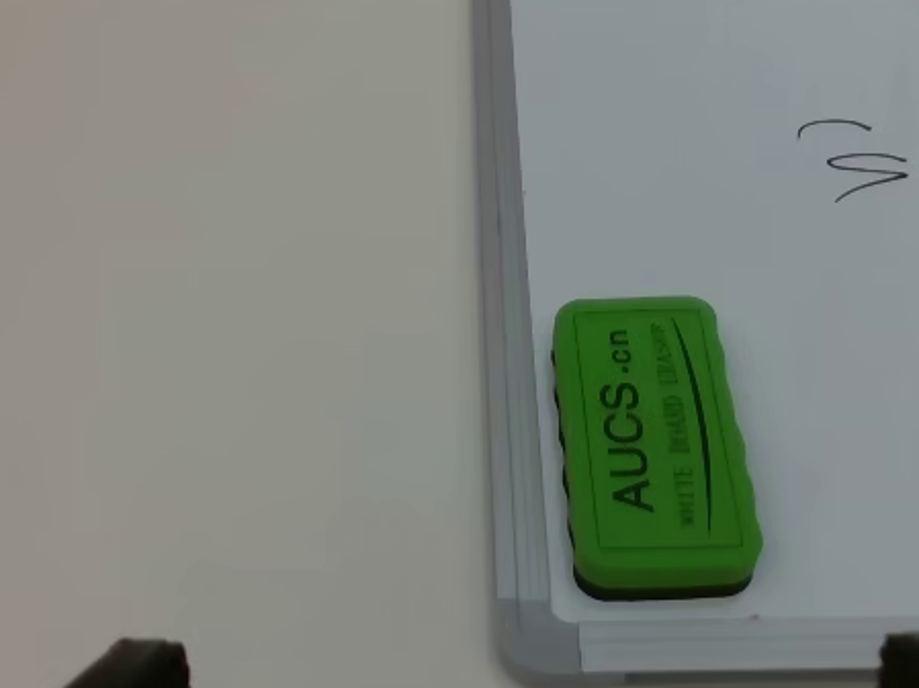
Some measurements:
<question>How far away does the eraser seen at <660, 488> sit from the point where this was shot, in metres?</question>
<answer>0.403 metres.</answer>
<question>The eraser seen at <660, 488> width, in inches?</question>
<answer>2.3 inches.</answer>
